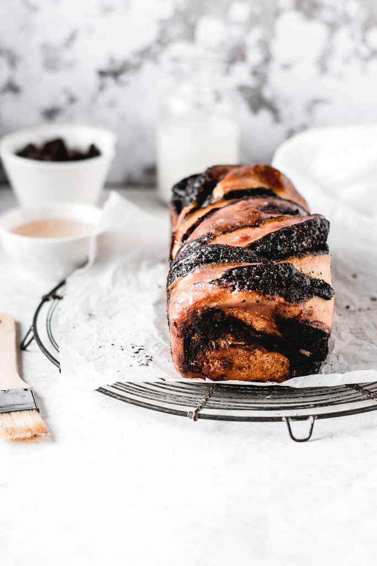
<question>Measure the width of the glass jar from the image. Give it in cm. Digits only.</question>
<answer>8.7</answer>
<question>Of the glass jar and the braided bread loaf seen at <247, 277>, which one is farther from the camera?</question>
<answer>glass jar</answer>
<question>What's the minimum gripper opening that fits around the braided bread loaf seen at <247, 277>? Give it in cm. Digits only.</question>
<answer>11.4</answer>
